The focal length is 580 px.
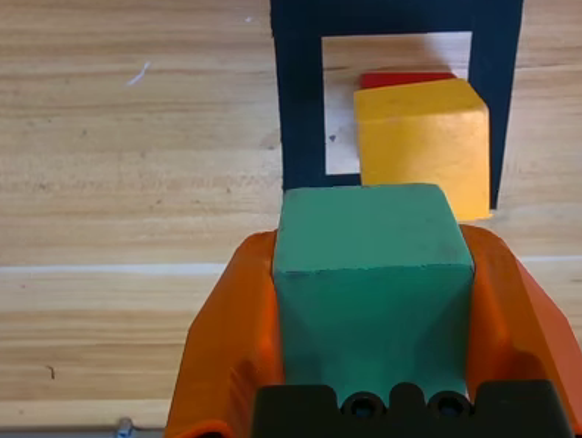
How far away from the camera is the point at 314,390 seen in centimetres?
8.1

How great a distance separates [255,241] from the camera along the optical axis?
5.17 inches

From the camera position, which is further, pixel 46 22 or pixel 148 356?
pixel 148 356

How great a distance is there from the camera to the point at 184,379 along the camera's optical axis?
0.319 feet

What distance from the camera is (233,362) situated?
9.7 centimetres

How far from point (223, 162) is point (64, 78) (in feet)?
0.250

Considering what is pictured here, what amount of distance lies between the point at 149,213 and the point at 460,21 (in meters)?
0.166

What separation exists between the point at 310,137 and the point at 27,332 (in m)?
0.190

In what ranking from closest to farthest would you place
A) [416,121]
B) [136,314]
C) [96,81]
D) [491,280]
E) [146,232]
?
[491,280] → [416,121] → [96,81] → [146,232] → [136,314]

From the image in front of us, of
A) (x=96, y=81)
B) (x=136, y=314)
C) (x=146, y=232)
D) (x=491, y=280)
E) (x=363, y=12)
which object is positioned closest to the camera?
(x=491, y=280)

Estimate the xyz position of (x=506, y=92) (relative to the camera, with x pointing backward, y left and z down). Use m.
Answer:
(-0.245, -0.093, -0.055)

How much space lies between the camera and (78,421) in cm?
35.2

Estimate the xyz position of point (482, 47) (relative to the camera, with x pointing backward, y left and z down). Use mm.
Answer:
(-237, -80, -72)

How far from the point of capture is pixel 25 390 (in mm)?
342

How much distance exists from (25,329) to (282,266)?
252 mm

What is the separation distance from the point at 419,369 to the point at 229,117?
0.165 m

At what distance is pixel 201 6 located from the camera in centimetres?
23.8

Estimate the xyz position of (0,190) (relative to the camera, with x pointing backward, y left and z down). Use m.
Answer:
(-0.283, 0.137, -0.013)

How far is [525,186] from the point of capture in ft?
0.871

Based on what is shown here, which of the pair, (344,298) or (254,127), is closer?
(344,298)

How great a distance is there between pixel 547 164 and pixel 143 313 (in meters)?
0.216

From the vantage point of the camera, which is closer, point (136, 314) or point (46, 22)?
point (46, 22)

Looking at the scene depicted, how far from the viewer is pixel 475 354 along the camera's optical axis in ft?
0.376
